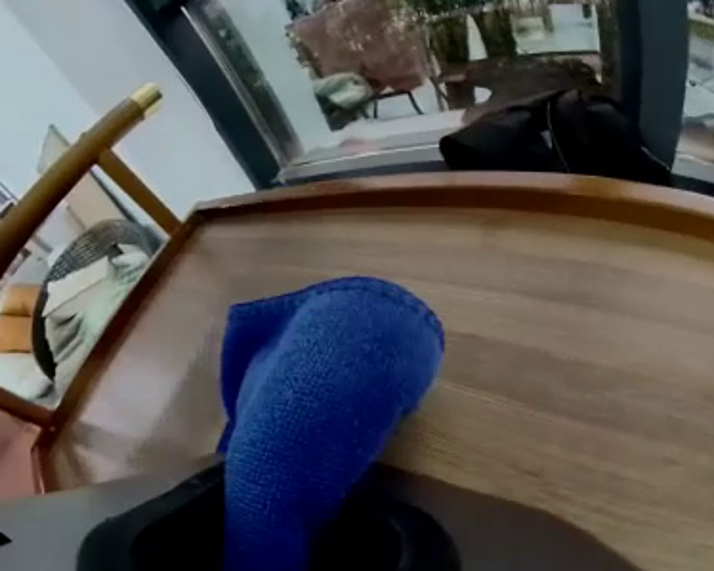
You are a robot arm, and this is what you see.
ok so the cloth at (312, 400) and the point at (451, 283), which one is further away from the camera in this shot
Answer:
The point at (451, 283)
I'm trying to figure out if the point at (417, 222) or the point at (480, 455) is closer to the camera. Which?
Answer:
The point at (480, 455)
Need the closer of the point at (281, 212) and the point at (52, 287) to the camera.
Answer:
The point at (281, 212)
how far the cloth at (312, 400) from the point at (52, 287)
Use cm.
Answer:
104.8cm
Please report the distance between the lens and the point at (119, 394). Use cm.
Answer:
15.2cm
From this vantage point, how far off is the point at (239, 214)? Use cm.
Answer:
23.3cm
